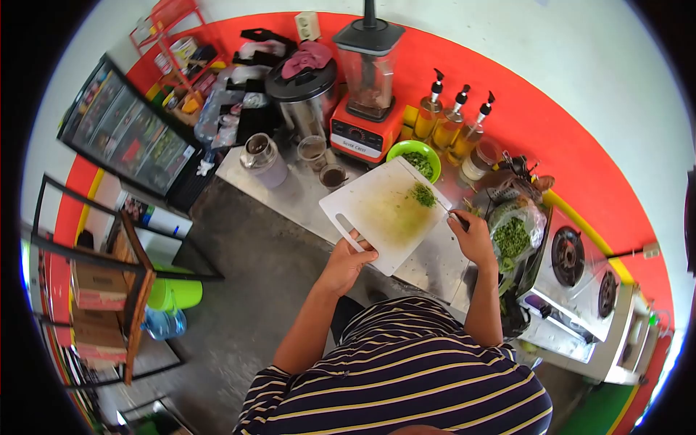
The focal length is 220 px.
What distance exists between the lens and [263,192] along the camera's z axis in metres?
0.72

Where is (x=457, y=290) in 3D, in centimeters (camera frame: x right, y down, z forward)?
(29.9, 21.9, 62.3)

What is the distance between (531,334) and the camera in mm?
545

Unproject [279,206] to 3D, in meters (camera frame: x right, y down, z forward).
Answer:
(-0.276, -0.047, 0.707)

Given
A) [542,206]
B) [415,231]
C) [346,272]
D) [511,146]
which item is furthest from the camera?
[542,206]

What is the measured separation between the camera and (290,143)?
0.69 metres

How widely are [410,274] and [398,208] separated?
23.8 centimetres

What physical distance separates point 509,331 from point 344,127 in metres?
0.81

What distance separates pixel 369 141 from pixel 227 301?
1.40m

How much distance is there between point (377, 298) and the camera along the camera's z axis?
141.8 centimetres

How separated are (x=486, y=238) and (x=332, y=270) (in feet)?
1.04

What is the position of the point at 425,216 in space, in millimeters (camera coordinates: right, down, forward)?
(153, -10, 524)

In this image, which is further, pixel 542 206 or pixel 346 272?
pixel 542 206

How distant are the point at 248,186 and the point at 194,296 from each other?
121.5 centimetres

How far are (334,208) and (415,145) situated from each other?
362 millimetres

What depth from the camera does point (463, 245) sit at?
0.43m

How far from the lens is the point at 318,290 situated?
386mm

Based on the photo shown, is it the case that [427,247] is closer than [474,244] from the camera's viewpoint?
No

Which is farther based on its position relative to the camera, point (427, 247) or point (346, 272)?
point (427, 247)

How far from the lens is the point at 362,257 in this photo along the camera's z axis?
0.41 meters

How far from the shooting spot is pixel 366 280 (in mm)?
1386

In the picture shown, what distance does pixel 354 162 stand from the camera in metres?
0.73

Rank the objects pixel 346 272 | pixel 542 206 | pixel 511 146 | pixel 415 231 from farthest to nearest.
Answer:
1. pixel 542 206
2. pixel 511 146
3. pixel 415 231
4. pixel 346 272
